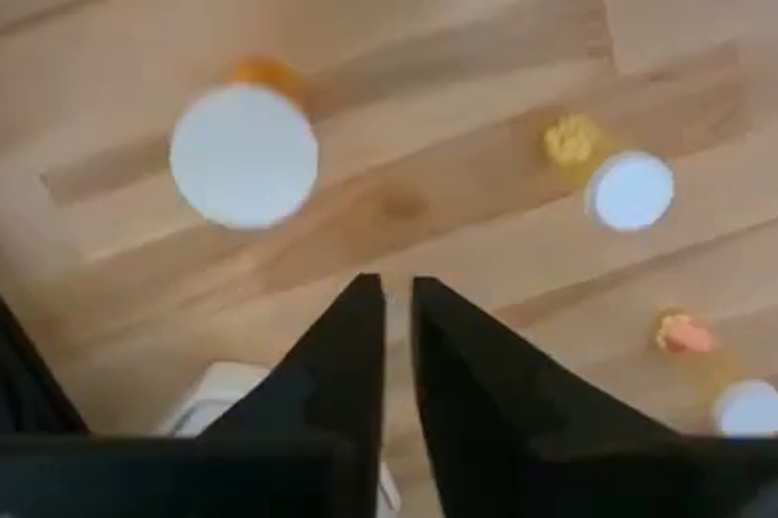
(1) If a scanner bar swept this photo starting at its right side, which would it pass over sooner, the cap seen at (243,143) or the small bottle seen at (745,401)?
[A] the small bottle [B] the cap
Solution: A
(2) Within the frame, could more equal-width items be lined up side by side to the right of the small bottle seen at (745,401) than to its left?
[A] no [B] yes
Solution: A
(3) If a hook dragged the cap seen at (243,143) horizontally until it lined up with the picture's centre, would it move left or right?
[A] left [B] right
Solution: B
